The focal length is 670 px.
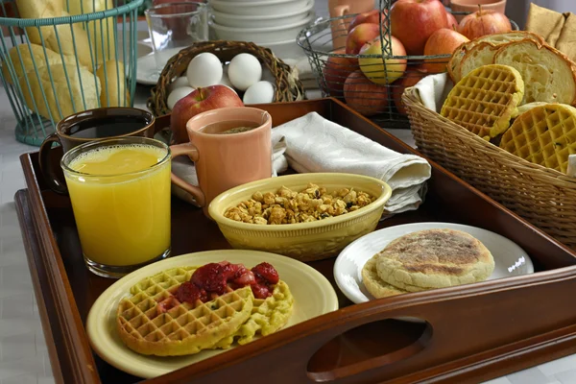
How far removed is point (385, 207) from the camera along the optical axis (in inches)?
36.1

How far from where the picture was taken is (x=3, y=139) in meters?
1.55

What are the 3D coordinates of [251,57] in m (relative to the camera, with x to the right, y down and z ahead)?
(-0.08, -0.28, 1.40)

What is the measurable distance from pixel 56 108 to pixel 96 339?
921 millimetres

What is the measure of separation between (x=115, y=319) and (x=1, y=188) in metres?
0.71

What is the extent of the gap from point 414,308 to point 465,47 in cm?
67

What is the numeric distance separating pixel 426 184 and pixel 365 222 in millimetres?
187

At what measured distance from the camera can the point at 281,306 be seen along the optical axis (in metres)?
0.66

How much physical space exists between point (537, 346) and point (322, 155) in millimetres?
467

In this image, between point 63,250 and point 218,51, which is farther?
point 218,51

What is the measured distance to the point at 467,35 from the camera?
137cm

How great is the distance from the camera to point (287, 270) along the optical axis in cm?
74

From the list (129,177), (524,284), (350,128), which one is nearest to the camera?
(524,284)

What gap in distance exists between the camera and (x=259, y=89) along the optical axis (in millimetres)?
1362

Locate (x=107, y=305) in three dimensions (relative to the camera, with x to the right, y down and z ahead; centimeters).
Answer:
(-19, 12, 69)

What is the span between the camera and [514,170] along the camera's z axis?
841 millimetres

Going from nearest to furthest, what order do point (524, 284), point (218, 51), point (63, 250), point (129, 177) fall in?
point (524, 284) < point (129, 177) < point (63, 250) < point (218, 51)

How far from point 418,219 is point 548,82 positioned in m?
0.32

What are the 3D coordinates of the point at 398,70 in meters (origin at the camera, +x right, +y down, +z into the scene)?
(0.22, -0.24, 1.32)

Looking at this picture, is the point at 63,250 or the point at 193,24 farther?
the point at 193,24

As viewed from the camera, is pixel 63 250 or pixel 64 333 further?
pixel 63 250

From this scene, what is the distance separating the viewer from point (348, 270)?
0.76m

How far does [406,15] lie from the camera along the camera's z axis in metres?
1.35
